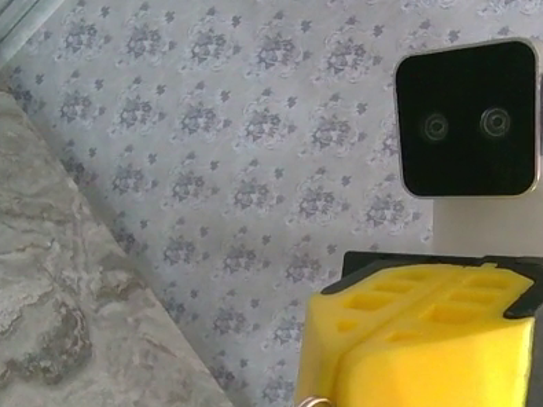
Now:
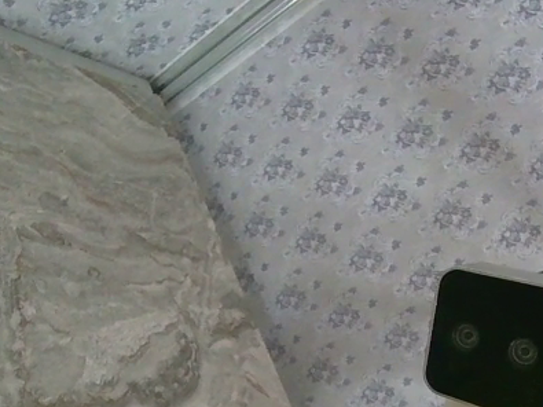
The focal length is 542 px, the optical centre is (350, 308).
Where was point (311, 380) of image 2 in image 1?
[218, 333]
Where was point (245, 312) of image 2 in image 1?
[131, 273]
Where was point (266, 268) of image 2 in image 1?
[145, 225]
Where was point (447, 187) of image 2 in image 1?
[320, 103]
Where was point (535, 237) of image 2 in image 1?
hidden
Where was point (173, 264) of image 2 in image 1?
[34, 229]
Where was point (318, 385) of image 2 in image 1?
[227, 337]
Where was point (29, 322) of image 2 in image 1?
out of view
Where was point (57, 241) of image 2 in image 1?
out of view
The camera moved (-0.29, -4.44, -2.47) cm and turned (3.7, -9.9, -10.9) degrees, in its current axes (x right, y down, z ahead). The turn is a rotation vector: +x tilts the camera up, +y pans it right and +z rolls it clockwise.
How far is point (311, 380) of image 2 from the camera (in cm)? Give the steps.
Match in image 1: (218, 333)
Lens distortion: small
Corrected for the turn = (218, 333) rotated by (-3.7, 9.9, 10.9) degrees = (308, 351)
Disparity in y = 351 - 380 = -29 px
Pixels from centre = 351 - 308 = 43 px
Depth = (focal length * move down - pixels from centre * move ahead) / disparity = (542 * (-4.44) - 43 * (-2.47)) / (-29) = (-2406.48 - (-106.21)) / (-29) = -2300.27 / (-29) = 79.3 cm
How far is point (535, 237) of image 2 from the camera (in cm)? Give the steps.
Match in image 1: hidden, so can't triangulate
Depth: about 65.4 cm
